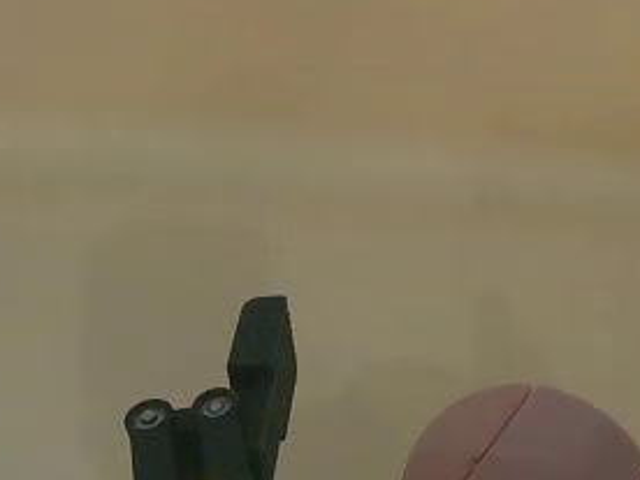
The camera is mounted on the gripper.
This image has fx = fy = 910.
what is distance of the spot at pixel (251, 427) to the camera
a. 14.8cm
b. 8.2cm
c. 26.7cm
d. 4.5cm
a. 14.8cm

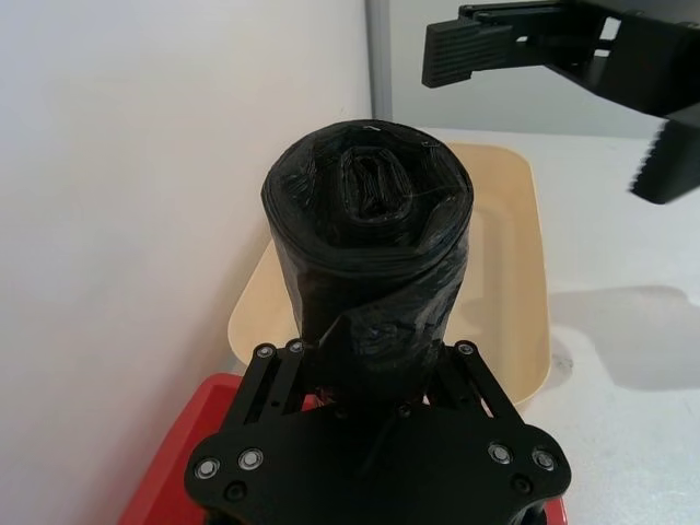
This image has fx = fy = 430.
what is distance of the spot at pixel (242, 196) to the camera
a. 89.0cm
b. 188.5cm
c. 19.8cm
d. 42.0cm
d. 42.0cm

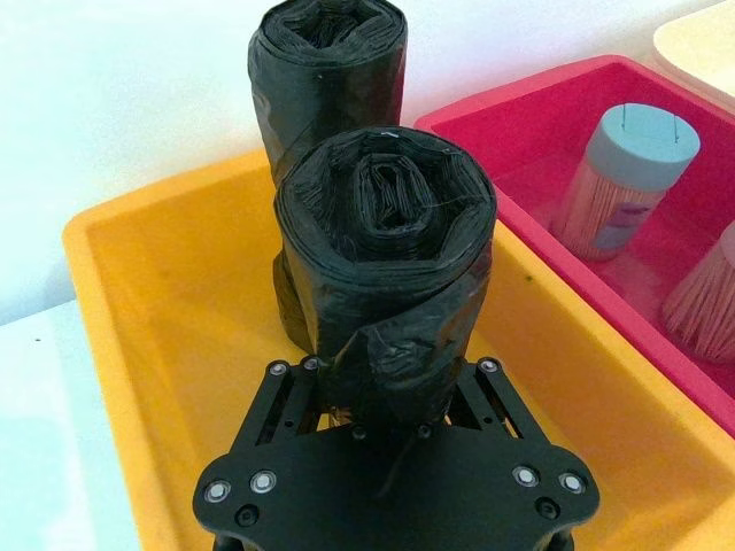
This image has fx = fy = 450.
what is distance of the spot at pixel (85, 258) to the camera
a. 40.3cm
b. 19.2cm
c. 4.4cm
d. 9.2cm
b. 19.2cm

